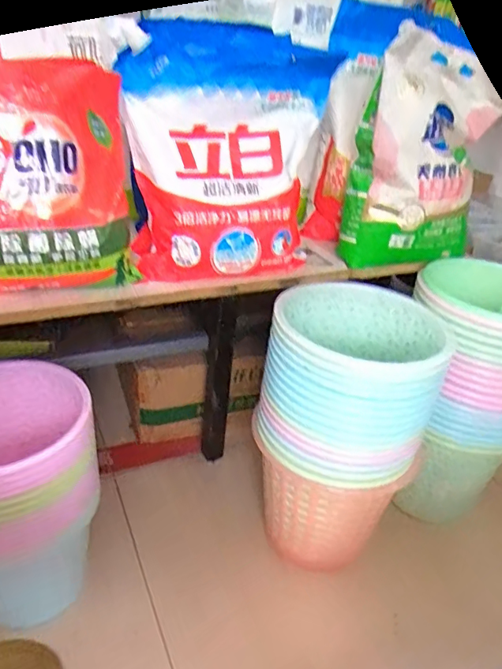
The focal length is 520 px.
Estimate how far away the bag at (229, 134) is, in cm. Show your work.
Endpoints: (226, 24), (226, 277)
Actual size: about 40.1 cm
Size in pixels = 277 - 24 = 253 px
Distance from the camera = focal length * actual size / size in pixels = 520 * 40.1 / 253 = 82.4 cm
